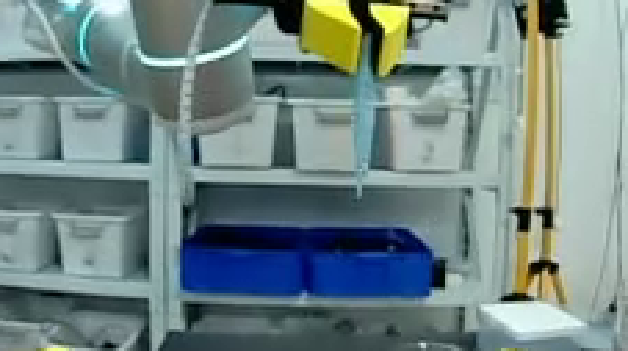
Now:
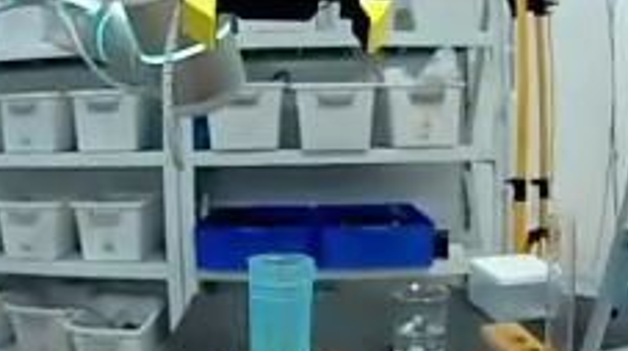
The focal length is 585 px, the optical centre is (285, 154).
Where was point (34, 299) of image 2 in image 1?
[11, 312]
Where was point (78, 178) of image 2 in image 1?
[62, 188]
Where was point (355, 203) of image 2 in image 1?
[350, 226]
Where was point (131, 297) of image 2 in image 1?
[111, 315]
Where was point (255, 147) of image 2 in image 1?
[248, 164]
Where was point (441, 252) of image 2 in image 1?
[438, 283]
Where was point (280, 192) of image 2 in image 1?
[272, 212]
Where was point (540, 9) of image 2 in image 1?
[551, 31]
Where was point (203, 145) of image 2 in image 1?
[192, 159]
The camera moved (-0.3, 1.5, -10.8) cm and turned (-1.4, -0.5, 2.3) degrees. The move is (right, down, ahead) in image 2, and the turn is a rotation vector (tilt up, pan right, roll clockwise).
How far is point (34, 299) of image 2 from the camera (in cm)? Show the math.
Match in image 1: (11, 312)
Lens distortion: too large to triangulate
Depth ≈ 229.1 cm
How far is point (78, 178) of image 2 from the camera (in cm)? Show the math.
Match in image 1: (62, 188)
Lens distortion: too large to triangulate
Depth ≈ 254.4 cm
